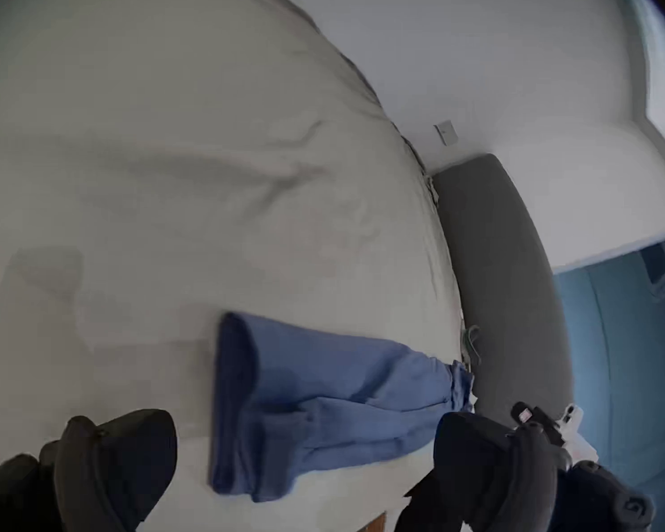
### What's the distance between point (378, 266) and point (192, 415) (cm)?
It comes to 31.3 cm.

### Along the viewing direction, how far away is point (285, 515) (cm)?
Its depth is about 11.8 cm.

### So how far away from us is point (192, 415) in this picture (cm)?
Somewhere near 10.5 cm.

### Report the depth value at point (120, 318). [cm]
Roughly 9.3 cm from the viewpoint.

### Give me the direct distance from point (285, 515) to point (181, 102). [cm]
Looks like 33.6 cm.

